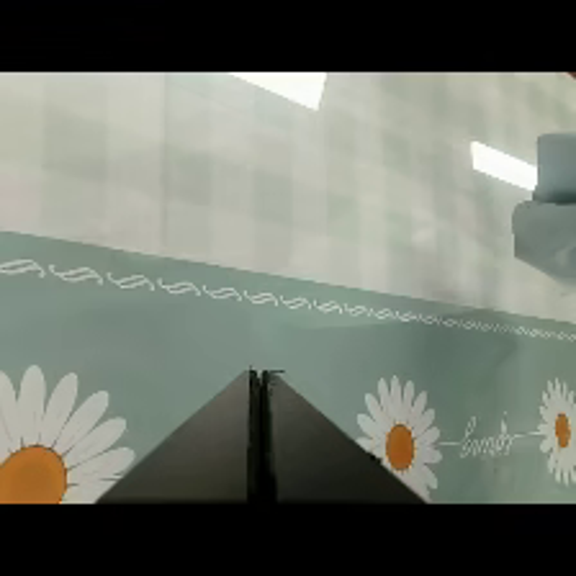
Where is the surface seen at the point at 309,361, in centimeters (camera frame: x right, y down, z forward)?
(3.1, 4.7, 46.2)

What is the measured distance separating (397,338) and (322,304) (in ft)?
0.311

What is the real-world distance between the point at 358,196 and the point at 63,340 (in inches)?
11.45

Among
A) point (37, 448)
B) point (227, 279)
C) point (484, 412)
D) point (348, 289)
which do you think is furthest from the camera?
point (484, 412)

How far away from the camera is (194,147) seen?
0.419m

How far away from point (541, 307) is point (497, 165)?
0.175 m

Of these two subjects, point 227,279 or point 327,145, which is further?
point 327,145

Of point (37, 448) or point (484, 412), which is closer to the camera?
point (37, 448)

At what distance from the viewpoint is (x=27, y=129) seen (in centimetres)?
34.3

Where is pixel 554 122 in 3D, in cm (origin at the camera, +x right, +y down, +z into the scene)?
(38.1, -23.5, 82.5)

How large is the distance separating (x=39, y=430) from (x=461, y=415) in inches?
15.87

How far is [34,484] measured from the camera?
316 millimetres

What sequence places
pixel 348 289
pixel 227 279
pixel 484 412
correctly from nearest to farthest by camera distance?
pixel 227 279, pixel 348 289, pixel 484 412

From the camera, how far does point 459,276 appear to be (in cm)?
61.9

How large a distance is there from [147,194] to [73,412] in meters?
0.142

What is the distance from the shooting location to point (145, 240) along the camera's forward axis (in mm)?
383

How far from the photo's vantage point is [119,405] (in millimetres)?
354

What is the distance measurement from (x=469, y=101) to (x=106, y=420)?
536 millimetres

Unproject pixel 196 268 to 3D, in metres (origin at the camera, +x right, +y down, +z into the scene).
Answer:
(-0.047, -0.019, 0.405)

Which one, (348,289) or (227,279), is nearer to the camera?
(227,279)

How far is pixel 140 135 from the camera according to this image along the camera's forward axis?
391 mm

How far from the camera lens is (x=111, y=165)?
1.228 feet

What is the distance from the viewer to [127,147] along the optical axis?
1.258ft
